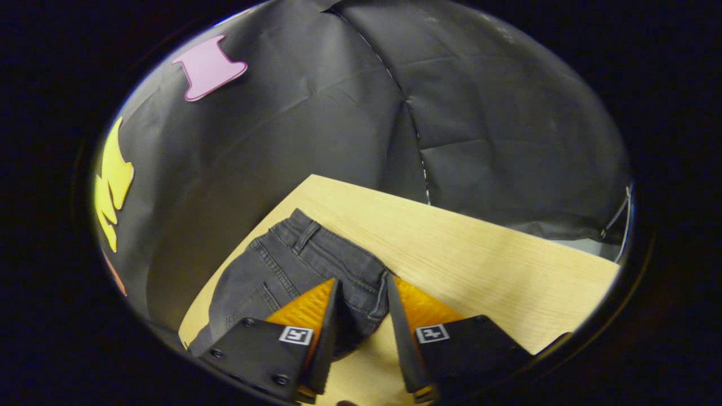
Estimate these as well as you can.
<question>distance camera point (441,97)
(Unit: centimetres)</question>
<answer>43.7 centimetres</answer>
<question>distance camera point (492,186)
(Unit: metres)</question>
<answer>0.616 metres</answer>
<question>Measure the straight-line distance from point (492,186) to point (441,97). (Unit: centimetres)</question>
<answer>46.0 centimetres</answer>
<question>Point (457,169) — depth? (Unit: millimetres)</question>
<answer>636 millimetres</answer>
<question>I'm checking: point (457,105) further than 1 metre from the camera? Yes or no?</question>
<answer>no</answer>
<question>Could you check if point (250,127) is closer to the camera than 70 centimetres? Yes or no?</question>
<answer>yes</answer>
